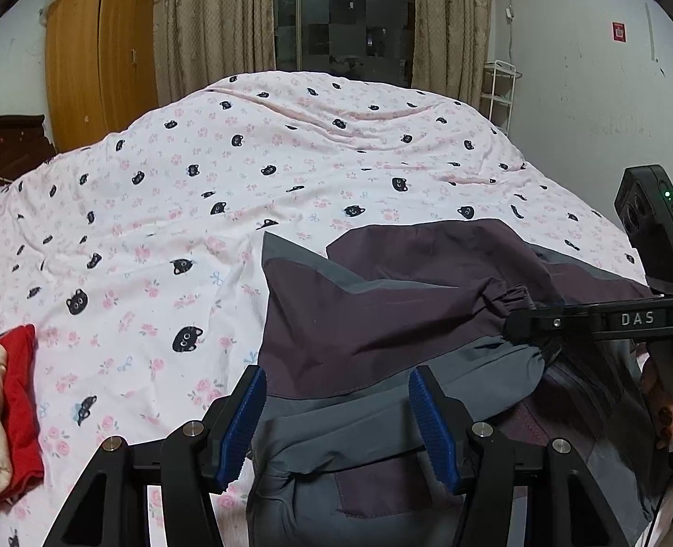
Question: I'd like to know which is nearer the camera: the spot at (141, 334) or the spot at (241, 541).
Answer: the spot at (241, 541)

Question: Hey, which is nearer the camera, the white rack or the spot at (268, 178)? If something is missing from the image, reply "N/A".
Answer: the spot at (268, 178)

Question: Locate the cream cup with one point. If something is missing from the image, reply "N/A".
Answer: N/A

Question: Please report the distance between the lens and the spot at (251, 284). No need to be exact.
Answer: 28 cm

